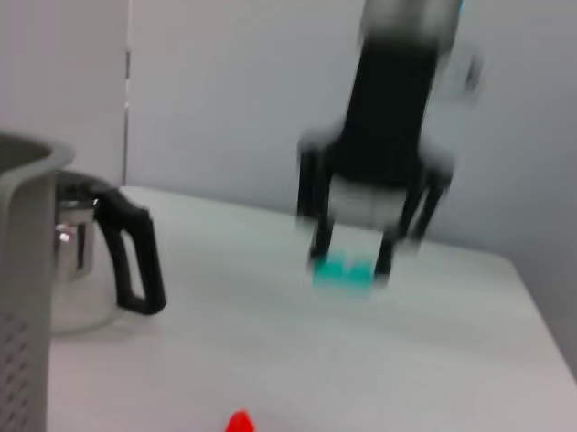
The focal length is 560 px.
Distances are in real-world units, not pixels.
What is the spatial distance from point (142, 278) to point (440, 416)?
26.0 cm

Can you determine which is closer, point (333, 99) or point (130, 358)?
point (130, 358)

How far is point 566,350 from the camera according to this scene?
89.1cm

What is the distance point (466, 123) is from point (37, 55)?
1.825 ft

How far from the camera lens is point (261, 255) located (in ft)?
2.24

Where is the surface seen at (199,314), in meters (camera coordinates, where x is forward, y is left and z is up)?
(0.525, 0.084, -0.093)

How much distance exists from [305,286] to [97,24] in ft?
1.39

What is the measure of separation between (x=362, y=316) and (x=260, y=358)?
0.14 meters

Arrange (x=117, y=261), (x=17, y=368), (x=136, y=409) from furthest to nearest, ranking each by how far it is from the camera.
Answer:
1. (x=117, y=261)
2. (x=136, y=409)
3. (x=17, y=368)

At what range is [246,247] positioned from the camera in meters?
0.70

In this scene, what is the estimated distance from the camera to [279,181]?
0.85 m

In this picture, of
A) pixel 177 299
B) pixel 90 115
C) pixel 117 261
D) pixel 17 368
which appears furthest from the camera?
pixel 90 115

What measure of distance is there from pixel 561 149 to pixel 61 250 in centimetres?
67.1

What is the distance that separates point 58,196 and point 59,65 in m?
0.29

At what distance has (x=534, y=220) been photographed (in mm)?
828

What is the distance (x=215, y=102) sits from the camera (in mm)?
818

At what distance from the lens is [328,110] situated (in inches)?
31.74

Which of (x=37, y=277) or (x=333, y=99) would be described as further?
(x=333, y=99)

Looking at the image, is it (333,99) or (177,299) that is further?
(333,99)

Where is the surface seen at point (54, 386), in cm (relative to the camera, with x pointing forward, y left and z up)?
(39.8, 16.6, -12.2)

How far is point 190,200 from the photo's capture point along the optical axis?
840 millimetres

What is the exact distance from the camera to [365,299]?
0.61 metres

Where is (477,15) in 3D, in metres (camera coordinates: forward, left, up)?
(0.748, -0.250, 0.266)
